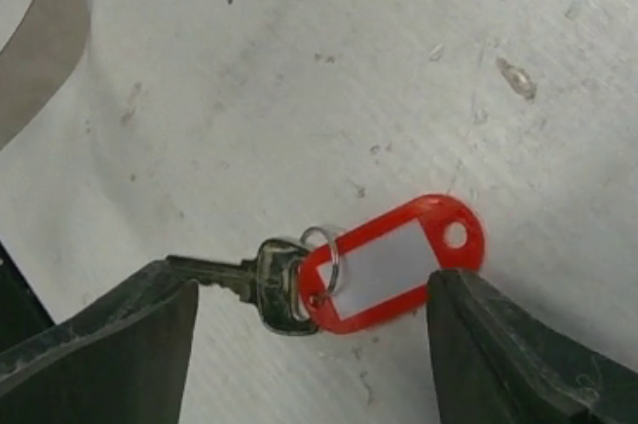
Input: Across the image, toward the red-tagged key near column 426, row 236, which way does the silver key near column 259, row 280 need to go? Left or right?
Output: Right
Input: Is the red-tagged key near column 426, row 236 less than 40 mm wide from edge to edge? Yes or no?
Output: Yes
